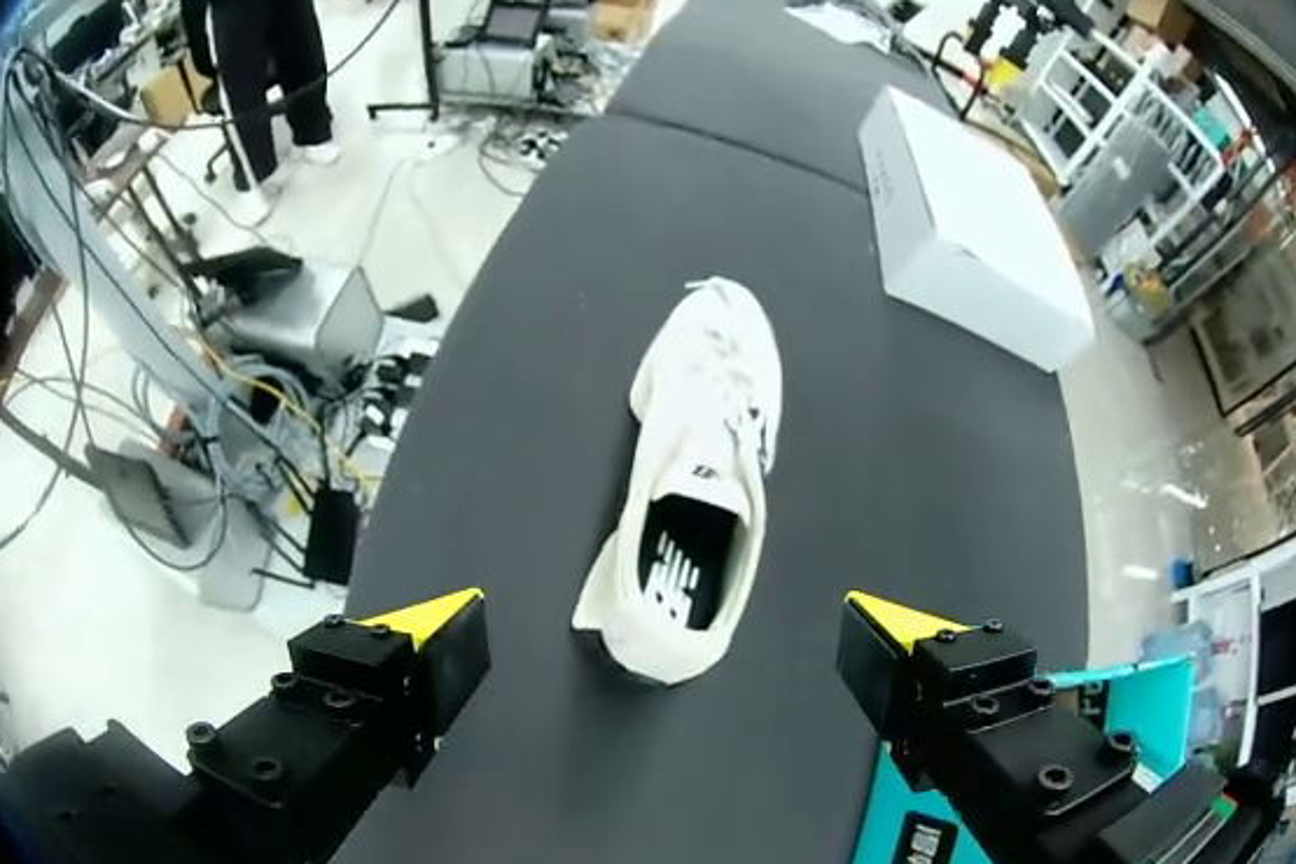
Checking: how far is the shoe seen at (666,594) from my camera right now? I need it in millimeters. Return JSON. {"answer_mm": 288}
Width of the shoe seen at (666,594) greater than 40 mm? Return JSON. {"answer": true}
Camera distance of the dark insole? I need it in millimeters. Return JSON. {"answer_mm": 306}
